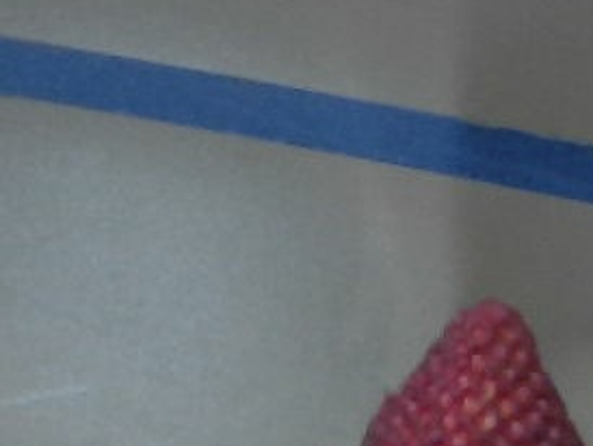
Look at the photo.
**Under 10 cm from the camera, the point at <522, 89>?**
No

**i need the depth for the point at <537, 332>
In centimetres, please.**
17.2 cm

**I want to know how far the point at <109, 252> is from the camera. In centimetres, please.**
18.0 cm

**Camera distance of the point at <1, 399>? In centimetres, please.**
19.3 cm

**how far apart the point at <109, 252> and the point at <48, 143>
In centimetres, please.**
2.1 cm

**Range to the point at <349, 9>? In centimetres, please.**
16.1 cm

